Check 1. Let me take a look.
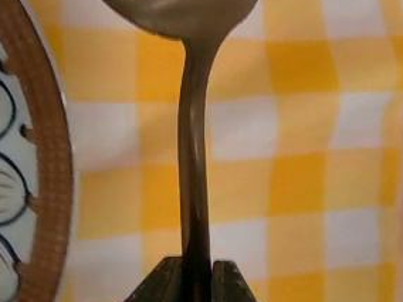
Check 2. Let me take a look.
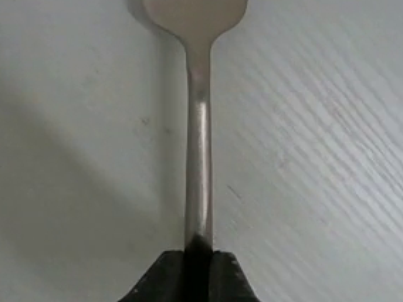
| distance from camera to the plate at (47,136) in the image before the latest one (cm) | 17.3 |
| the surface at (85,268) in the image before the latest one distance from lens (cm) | 19.7 |
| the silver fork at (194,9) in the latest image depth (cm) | 14.2 |
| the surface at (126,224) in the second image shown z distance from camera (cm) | 15.2 |
